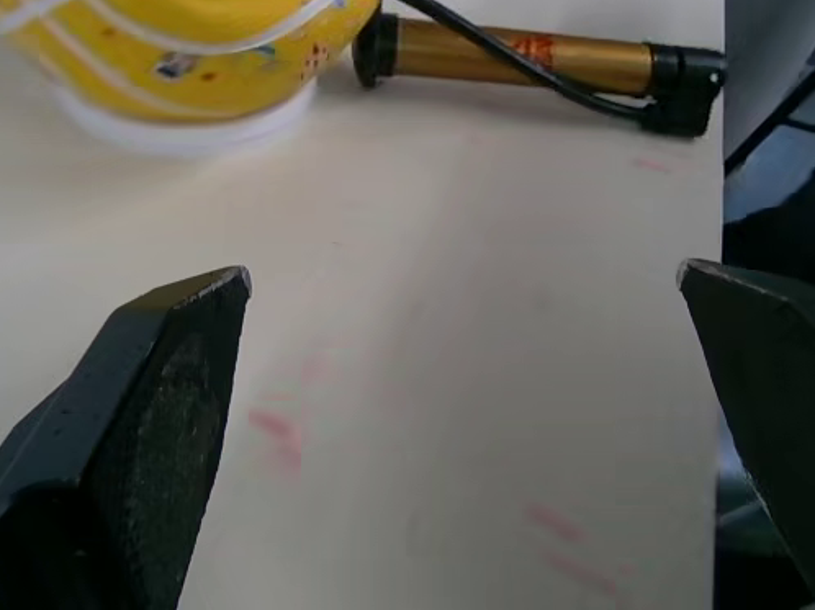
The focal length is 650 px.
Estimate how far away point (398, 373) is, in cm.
19.7
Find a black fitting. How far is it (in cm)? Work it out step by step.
Location: (688, 74)
Opposite edges: (679, 136), (688, 48)
Span in pixels = √((688 − 679)² + (136 − 48)²) = 88 px
True span ≈ 4.3 cm
Depth = focal length × true span ÷ span in pixels = 650 × 4.3 ÷ 88 = 31.8 cm
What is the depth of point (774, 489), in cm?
7.7
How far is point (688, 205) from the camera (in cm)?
28.1
